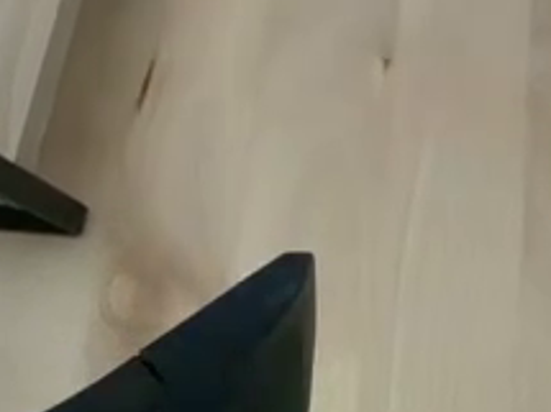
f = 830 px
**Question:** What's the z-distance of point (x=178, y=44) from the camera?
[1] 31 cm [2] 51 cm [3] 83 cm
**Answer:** [1]

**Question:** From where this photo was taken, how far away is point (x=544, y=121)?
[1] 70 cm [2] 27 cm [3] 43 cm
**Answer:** [2]

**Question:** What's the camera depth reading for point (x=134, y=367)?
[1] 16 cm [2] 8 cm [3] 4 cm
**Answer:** [2]

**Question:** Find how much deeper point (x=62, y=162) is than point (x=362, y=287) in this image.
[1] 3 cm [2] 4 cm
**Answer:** [2]

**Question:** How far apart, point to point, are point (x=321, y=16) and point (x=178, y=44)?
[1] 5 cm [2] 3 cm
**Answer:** [1]

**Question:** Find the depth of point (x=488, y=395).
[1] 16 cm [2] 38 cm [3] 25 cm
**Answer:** [3]

